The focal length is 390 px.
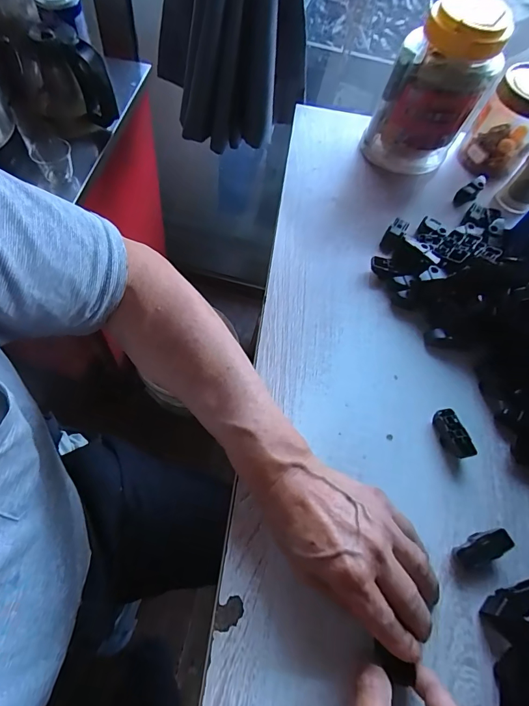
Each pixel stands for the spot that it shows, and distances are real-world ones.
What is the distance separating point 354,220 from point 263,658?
0.48m

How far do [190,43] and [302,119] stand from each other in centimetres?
21.8

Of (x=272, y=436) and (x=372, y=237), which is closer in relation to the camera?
(x=272, y=436)

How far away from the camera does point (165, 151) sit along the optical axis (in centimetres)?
91.5

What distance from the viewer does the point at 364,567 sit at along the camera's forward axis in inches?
10.69

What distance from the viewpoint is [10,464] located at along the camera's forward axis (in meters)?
0.26

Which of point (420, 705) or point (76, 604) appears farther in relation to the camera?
point (76, 604)

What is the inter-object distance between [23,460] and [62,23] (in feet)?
2.01

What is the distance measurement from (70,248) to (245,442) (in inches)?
7.84

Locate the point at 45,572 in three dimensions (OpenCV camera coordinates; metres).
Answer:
(-0.186, 0.186, 0.306)

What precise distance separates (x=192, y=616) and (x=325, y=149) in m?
1.05

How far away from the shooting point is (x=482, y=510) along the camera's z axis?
373mm

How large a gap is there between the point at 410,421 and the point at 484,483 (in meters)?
0.08

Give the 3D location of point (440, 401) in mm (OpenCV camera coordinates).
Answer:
(172, 49, 413)

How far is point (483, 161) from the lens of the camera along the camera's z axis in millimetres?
570

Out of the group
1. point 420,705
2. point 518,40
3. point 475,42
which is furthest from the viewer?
point 518,40

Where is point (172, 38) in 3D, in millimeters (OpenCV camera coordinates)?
(-156, -517, 623)

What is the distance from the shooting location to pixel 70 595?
1.097 ft

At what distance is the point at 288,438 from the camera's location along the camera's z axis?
0.32 metres

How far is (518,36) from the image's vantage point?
1091 mm

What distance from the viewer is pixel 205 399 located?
12.53 inches

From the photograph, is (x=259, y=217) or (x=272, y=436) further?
(x=259, y=217)

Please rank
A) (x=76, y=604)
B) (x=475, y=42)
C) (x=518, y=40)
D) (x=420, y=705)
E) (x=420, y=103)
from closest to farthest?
(x=420, y=705) < (x=76, y=604) < (x=475, y=42) < (x=420, y=103) < (x=518, y=40)
